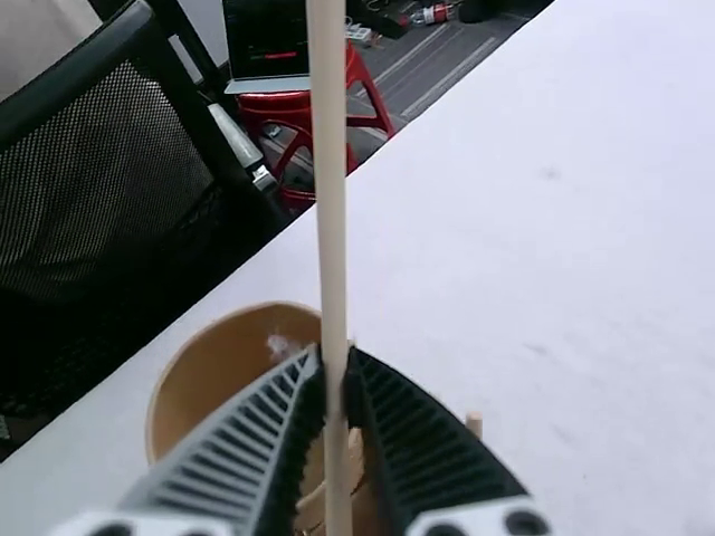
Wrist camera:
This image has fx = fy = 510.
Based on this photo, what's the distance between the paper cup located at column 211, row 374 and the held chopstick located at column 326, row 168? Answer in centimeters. 11 cm.
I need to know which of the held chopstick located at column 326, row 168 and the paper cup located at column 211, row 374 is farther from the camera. The paper cup.
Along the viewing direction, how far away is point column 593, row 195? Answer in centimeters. 35 cm.
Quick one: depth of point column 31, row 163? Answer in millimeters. 453 mm.
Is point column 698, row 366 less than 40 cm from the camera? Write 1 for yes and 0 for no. 1
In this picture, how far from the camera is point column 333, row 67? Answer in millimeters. 107 mm.
